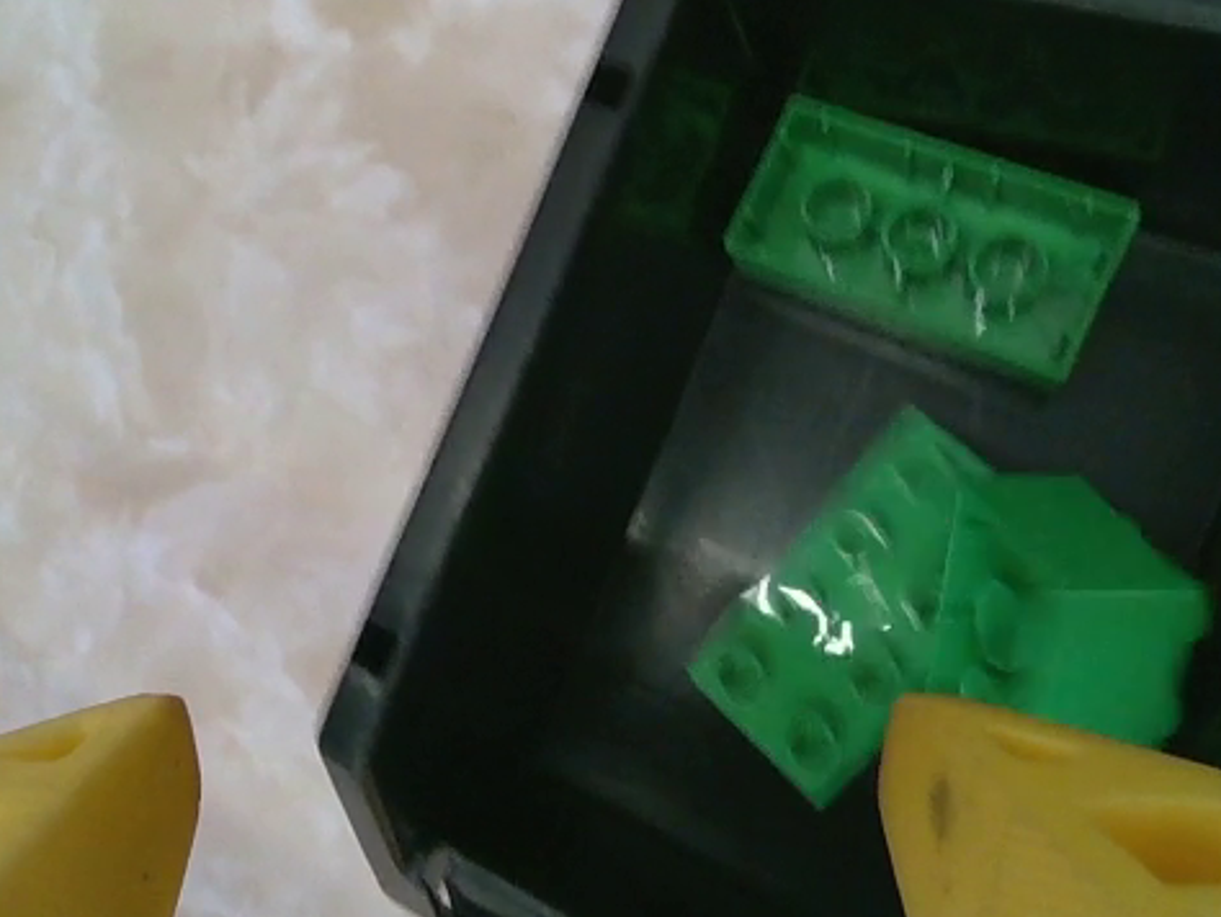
Input: Let's figure out how wide the green brick at (x=977, y=256) is.
1) 2.4 centimetres 2) 3.5 centimetres
Output: 2
Input: how big is the green brick at (x=977, y=256) lengthwise
1) 6.4 centimetres 2) 13.3 centimetres 3) 27.9 centimetres 4) 3.0 centimetres
Output: 1
Input: Which one is more in the foreground, the black bin at (x=663, y=415) or the green brick at (x=977, y=256)?
1) the green brick 2) the black bin
Output: 1
